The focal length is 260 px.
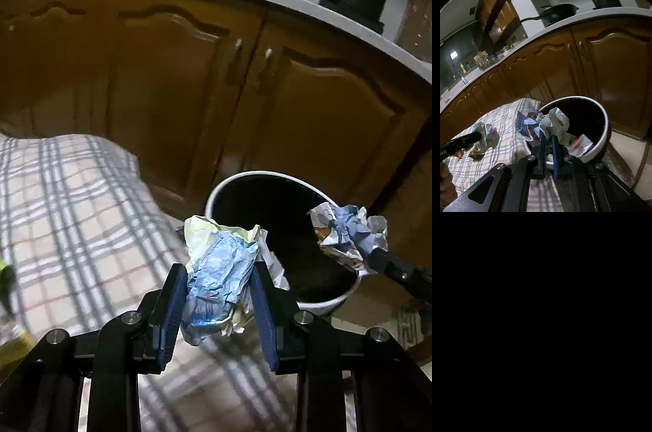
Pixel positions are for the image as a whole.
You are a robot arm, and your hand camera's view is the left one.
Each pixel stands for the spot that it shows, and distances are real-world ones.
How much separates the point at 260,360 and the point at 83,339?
0.158m

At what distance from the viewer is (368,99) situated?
1.559 feet

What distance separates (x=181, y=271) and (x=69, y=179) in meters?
0.241

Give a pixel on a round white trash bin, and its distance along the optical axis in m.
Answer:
(240,182), 0.331 m

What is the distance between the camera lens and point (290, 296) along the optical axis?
0.094 m

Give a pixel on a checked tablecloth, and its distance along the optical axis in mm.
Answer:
(74,214), 247 mm

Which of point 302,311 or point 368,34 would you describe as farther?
point 368,34

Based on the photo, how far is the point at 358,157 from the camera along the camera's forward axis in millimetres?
575

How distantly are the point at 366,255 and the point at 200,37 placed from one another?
1.887 ft

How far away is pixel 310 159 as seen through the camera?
2.049ft

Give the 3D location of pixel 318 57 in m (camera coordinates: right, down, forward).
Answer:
(0.226, -0.345, 0.459)

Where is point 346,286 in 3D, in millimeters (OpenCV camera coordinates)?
(148, 81, 261)

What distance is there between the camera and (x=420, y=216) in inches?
19.86

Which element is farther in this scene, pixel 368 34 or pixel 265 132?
pixel 265 132

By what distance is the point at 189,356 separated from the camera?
181mm

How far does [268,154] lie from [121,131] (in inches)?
18.13

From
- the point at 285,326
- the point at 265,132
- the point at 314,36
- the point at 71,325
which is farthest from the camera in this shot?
the point at 265,132

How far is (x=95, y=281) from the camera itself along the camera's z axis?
20.8 centimetres

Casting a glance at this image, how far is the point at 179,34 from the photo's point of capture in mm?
511
